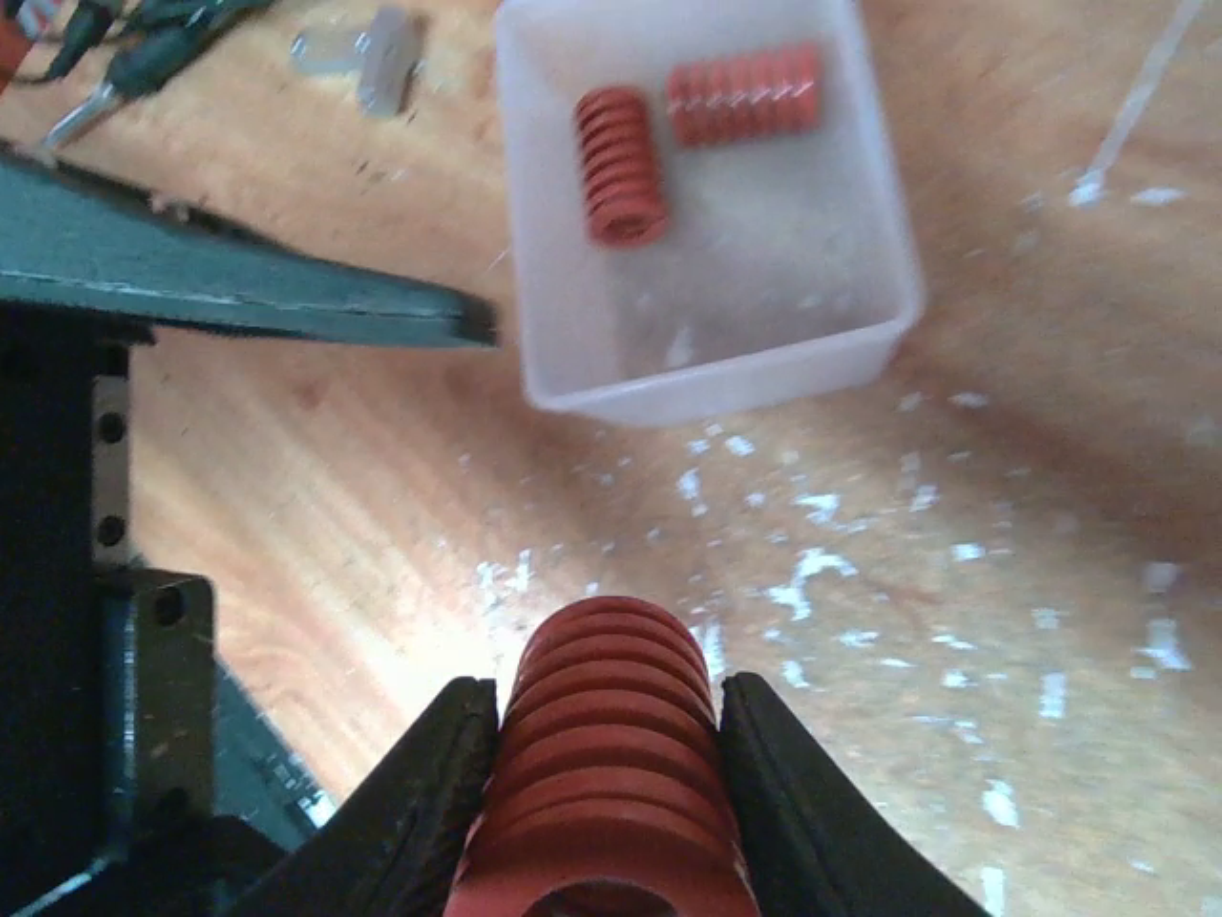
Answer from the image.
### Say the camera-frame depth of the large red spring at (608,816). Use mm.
It's 73 mm away.

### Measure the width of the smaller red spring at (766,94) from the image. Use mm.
Roughly 28 mm.

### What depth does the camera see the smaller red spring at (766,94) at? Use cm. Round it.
The smaller red spring at (766,94) sits about 26 cm away.

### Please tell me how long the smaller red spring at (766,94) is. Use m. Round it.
About 0.05 m.

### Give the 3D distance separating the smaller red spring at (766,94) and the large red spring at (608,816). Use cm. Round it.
Best guess: 25 cm.

